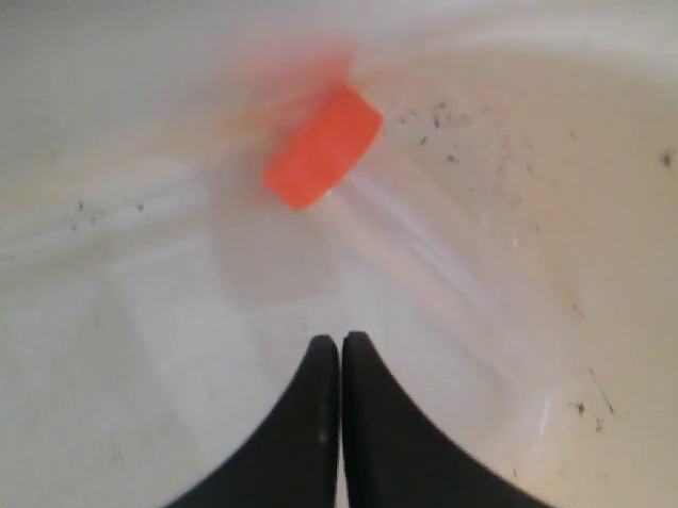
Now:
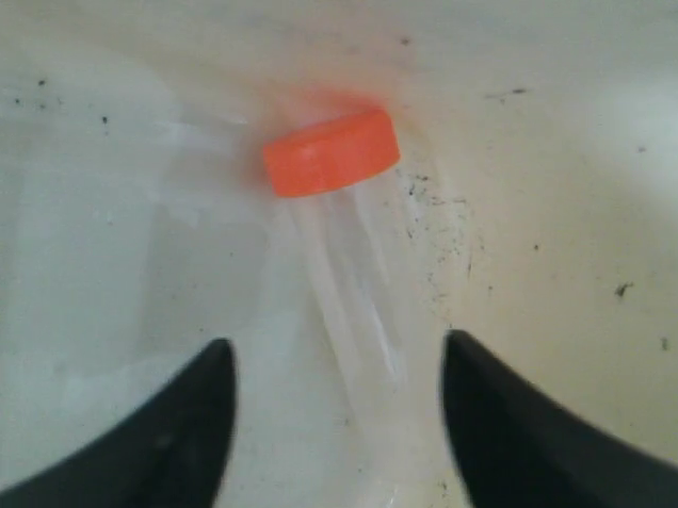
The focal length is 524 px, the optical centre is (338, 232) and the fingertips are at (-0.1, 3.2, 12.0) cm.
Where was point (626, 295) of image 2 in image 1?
[673, 162]
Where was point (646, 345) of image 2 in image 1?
out of view
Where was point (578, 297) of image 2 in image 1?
[631, 174]
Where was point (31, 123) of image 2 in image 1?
[92, 237]
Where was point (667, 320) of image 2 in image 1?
out of view
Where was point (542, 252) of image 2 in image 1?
[580, 139]
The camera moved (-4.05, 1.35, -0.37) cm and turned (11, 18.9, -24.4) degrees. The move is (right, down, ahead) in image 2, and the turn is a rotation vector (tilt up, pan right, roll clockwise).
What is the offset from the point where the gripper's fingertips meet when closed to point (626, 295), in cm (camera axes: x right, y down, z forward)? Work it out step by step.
Same point in image 1: (673, 162)
Lens distortion: small
Without the rotation = (673, 162) rotated by (-11, -18.9, 24.4) degrees = (452, 357)
Disparity in x = 452 - 626 = -174 px
Pixels from centre = 452 - 338 = 114 px
Depth = (focal length × move right - pixels from centre × move ahead) / disparity = (524 × (-4.05) - 114 × (-0.37)) / (-174) = (-2122.2 - (-42.18)) / (-174) = -2080.02 / (-174) = 12.0 cm
Right of the camera = (x - centre x) × depth / focal length = (626 - 338) × 12.0 / 524 = 6.6 cm
Down from the camera = (y - centre y) × depth / focal length = (295 - 232) × 12.0 / 524 = 1.4 cm
From the fingertips = (right, down, depth) - fingertips = (6.6, 1.4, 12.0) - (-0.1, 3.2, 12.0) = (6.7, -1.8, 0.0) cm
Would the fingertips close on that exact spot? no
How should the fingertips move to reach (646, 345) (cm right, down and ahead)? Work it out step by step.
Same point in image 1: out of view, so can't triangulate
Estimated depth ≈ 11.5 cm
Right of the camera = (x - centre x) × depth / focal length = (646 - 338) × 11.5 / 524 = 6.8 cm
Down from the camera = (y - centre y) × depth / focal length = (345 - 232) × 11.5 / 524 = 2.5 cm
From the fingertips = (right, down, depth) - fingertips = (6.8, 2.5, 11.5) - (-0.1, 3.2, 12.0) = (6.9, -0.7, -0.5) cm
Would the fingertips close on that exact spot? no
